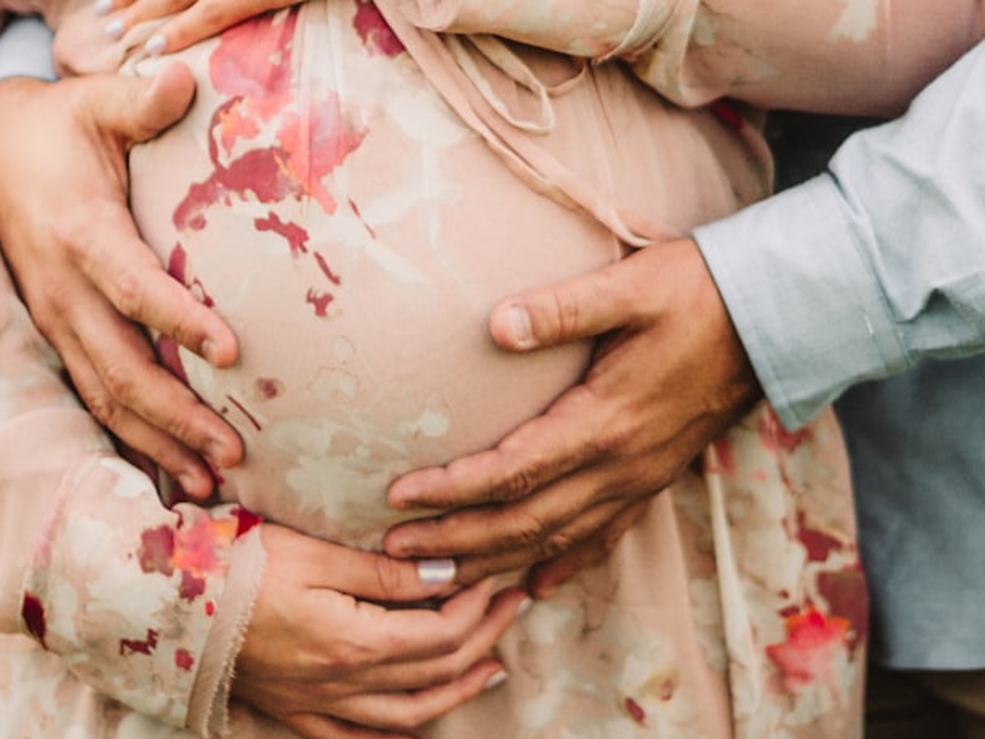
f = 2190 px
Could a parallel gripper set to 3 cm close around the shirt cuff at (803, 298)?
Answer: Nope.
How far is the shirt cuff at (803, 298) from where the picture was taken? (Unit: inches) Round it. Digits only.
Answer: 35
